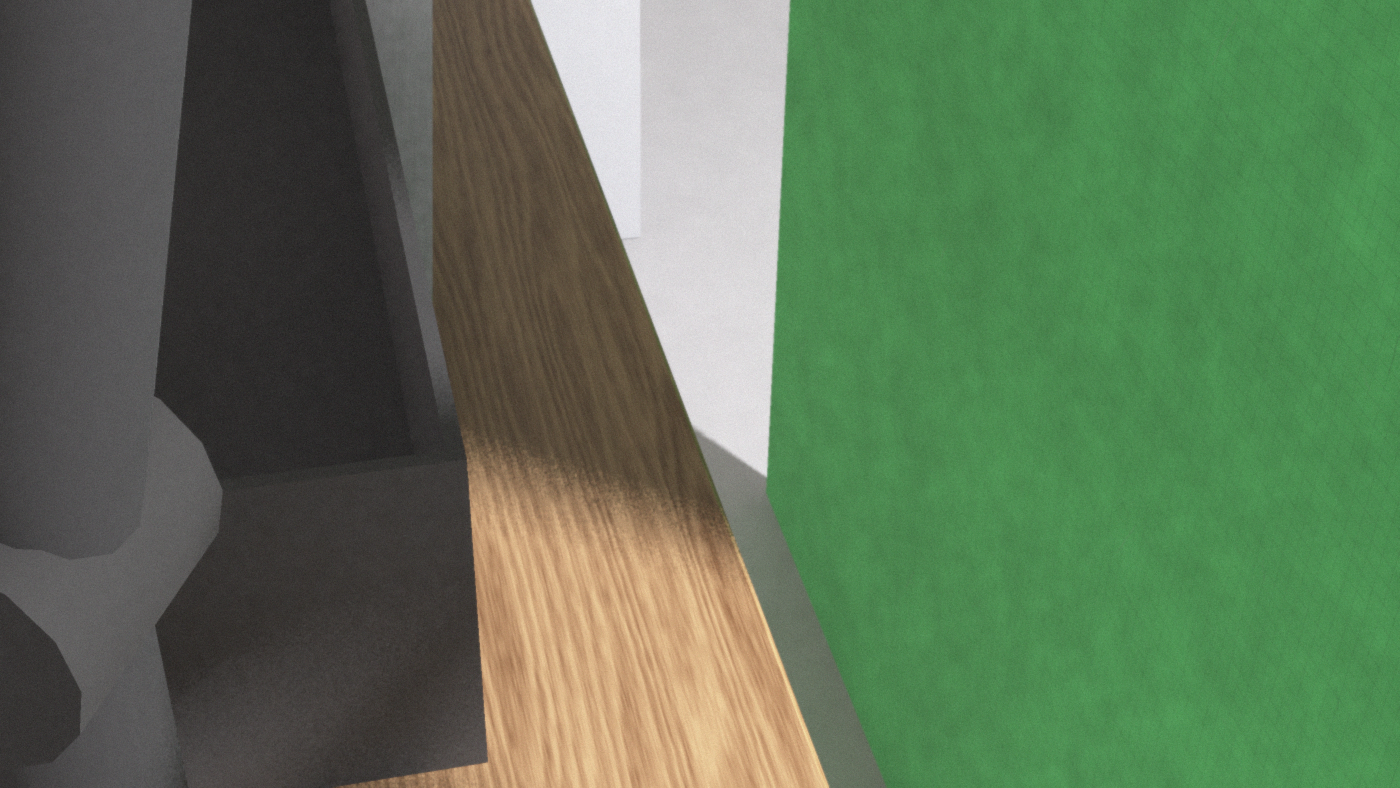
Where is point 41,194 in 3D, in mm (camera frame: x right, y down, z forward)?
(-118, -36, 353)

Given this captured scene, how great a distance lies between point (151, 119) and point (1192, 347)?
2.423 ft

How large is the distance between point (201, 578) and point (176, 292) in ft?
0.95

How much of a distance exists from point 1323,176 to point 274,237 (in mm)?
453

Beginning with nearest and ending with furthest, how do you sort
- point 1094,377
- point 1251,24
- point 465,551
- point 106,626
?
point 106,626 → point 465,551 → point 1251,24 → point 1094,377

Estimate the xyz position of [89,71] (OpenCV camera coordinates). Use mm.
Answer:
(-105, -55, 339)

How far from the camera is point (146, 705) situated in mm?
464

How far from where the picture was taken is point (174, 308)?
79.4 centimetres

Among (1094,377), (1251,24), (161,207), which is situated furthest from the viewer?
(1094,377)

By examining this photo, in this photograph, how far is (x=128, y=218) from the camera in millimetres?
367

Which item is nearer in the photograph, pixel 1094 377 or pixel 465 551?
pixel 465 551

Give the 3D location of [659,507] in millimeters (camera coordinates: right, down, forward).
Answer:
(-14, 41, 706)

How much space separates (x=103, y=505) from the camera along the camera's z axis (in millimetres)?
415

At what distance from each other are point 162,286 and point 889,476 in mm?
1205

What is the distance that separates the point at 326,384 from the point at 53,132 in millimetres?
413

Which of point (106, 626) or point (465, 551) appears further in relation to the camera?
point (465, 551)

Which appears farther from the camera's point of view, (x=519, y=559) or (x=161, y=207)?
(x=519, y=559)

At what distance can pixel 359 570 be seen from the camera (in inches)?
21.67

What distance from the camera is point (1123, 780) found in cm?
117.0

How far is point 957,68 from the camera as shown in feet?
4.25

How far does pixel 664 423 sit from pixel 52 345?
0.39 meters

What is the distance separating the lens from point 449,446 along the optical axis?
1.772ft

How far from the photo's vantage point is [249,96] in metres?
0.93
